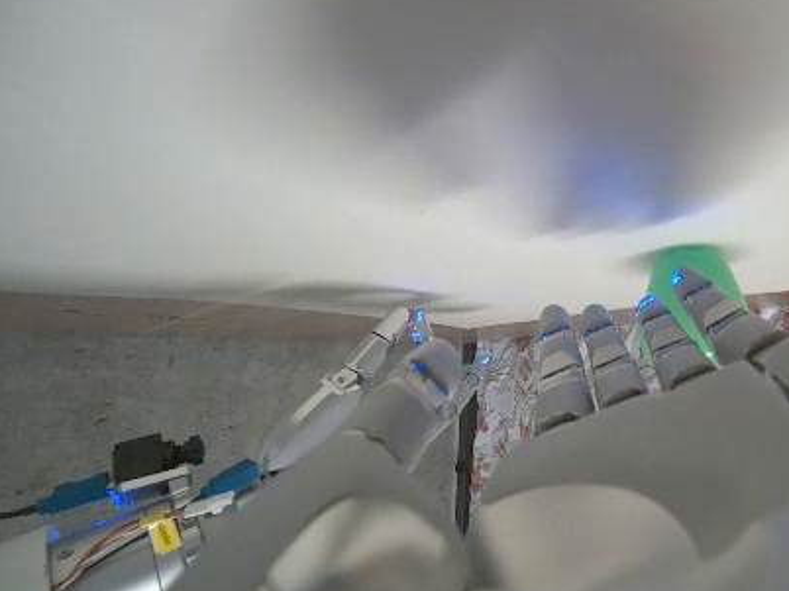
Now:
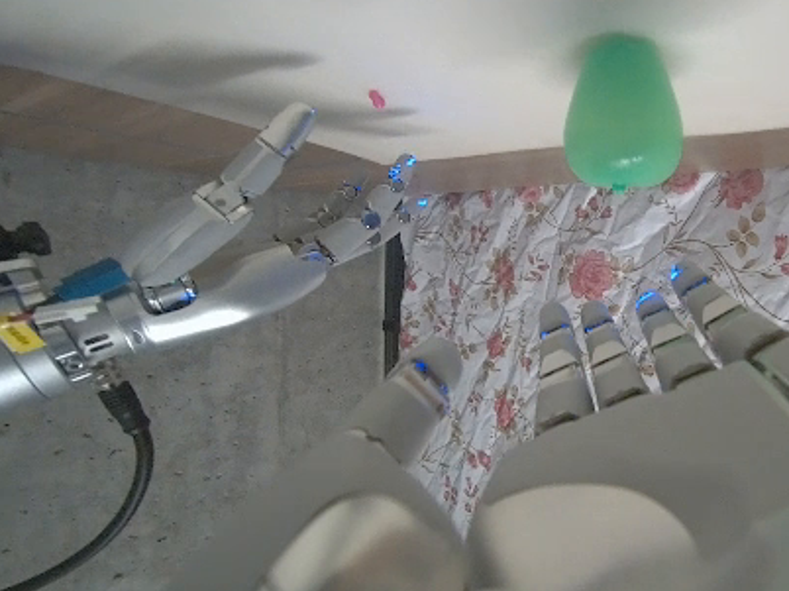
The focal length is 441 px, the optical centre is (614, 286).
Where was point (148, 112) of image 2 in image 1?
[285, 310]
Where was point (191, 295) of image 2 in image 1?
hidden
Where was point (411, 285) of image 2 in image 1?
[483, 427]
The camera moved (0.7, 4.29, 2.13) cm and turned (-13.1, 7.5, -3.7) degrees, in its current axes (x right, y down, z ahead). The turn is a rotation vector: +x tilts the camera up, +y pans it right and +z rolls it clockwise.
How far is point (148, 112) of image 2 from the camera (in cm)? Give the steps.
Match in image 1: (285, 310)
Lens distortion: small, but non-square pixels can throw off triangulation
Estimated depth ≈ 41.9 cm
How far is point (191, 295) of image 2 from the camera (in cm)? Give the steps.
Match in image 1: hidden, so can't triangulate
Estimated depth ≈ 26.7 cm
